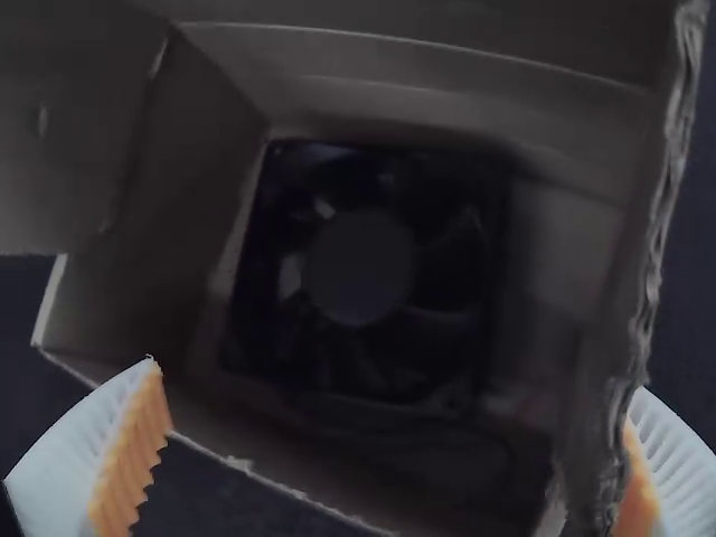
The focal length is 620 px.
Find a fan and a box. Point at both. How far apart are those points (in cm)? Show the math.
Fan: at (369, 271), depth ≈ 21.5 cm
Box: at (138, 134), depth ≈ 20.4 cm
Offset in the image plane ≈ 9.7 cm
Depth offset = 21.5 - 20.4 = 1.1 cm
Straight-line distance = √(offset in the image plane² + depth offset²) = √(9.7² + 1.1²) = 9.8 cm
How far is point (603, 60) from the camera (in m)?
0.15
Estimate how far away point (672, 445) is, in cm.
10.0
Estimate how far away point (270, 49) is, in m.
0.21
